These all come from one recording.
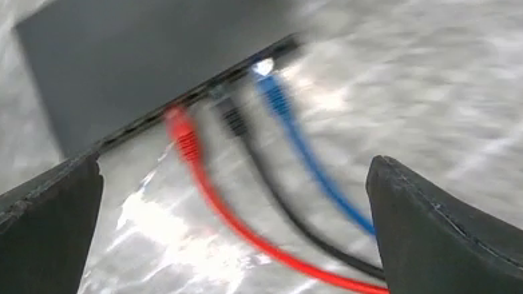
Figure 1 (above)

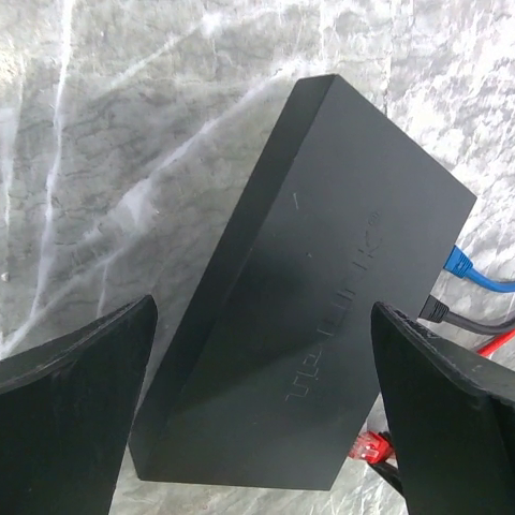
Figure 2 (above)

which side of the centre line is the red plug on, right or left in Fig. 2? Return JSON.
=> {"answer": "right"}
